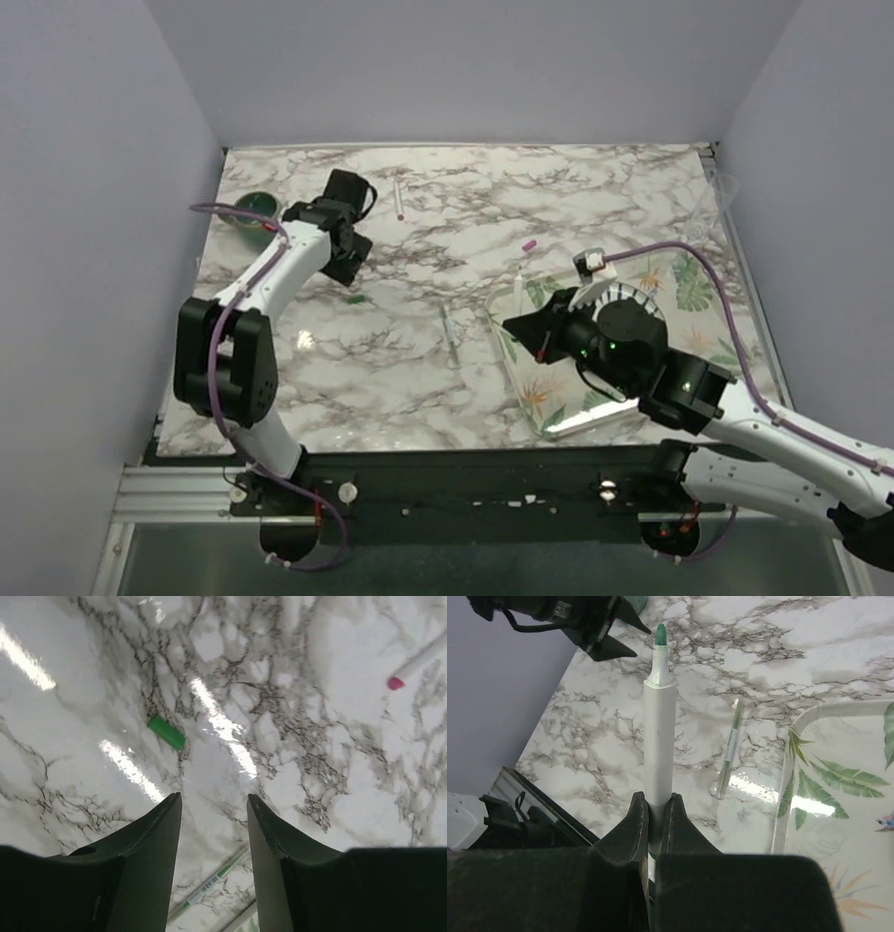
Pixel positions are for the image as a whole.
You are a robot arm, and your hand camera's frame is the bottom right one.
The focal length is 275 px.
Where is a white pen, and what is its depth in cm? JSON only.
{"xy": [659, 736], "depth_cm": 10.6}
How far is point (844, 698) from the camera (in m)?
0.336
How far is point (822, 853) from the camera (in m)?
0.294
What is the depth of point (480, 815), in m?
0.389
